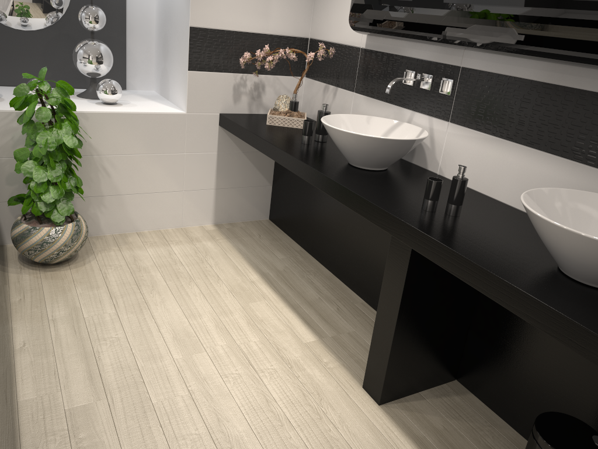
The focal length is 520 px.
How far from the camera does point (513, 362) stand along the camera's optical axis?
220 centimetres

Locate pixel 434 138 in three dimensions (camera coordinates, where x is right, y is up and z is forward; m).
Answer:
(0.72, 0.36, 2.75)

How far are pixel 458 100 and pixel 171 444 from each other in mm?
2017

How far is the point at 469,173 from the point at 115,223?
233 centimetres

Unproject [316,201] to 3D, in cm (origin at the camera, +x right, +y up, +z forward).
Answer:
(12, 4, 349)

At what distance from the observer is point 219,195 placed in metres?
3.86

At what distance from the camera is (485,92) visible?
2440 millimetres

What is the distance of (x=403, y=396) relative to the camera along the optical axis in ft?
7.63

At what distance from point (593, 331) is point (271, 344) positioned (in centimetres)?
156

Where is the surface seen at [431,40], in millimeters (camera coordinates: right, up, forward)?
(651, 816, 2535)

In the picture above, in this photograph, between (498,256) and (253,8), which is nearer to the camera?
(498,256)

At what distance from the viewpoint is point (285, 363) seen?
246cm

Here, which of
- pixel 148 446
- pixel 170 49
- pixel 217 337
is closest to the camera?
pixel 148 446

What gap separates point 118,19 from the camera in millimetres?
3849

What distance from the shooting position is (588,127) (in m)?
2.03

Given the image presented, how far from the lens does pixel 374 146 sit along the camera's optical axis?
2482 mm

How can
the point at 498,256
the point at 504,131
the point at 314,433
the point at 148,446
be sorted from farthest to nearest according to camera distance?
the point at 504,131 → the point at 314,433 → the point at 148,446 → the point at 498,256

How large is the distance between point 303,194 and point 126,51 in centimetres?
179

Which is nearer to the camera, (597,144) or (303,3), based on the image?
(597,144)

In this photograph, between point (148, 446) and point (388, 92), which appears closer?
point (148, 446)

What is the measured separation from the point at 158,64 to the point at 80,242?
1.63 meters

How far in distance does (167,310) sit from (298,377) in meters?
0.84

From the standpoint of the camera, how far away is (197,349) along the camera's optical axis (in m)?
2.49
